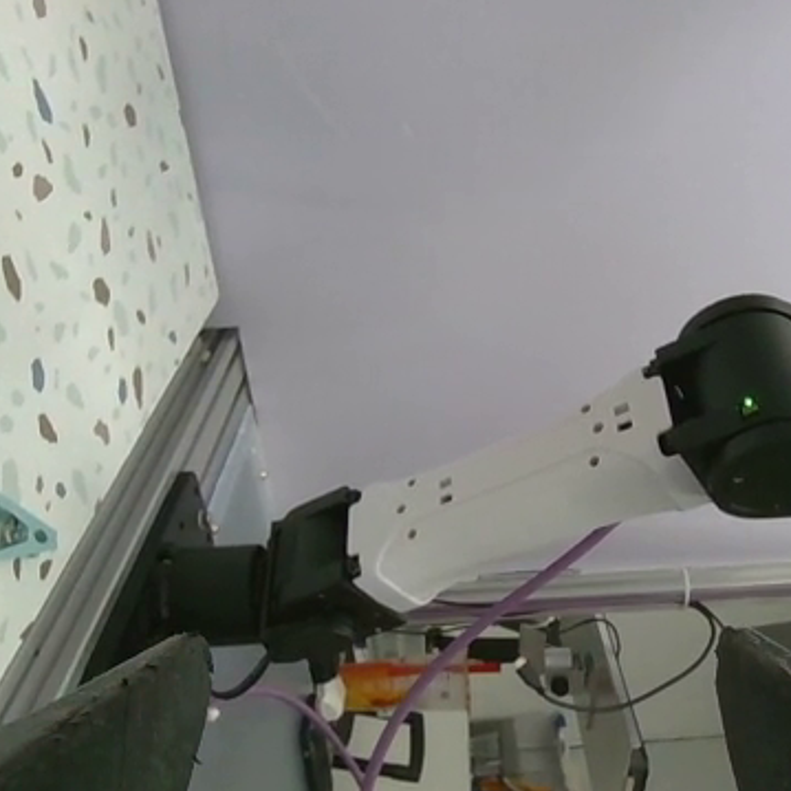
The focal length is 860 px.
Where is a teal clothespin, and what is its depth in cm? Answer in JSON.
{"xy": [25, 536], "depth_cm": 36.8}
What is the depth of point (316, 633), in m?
0.49
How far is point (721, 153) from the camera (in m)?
0.69
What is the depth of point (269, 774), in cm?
78.5
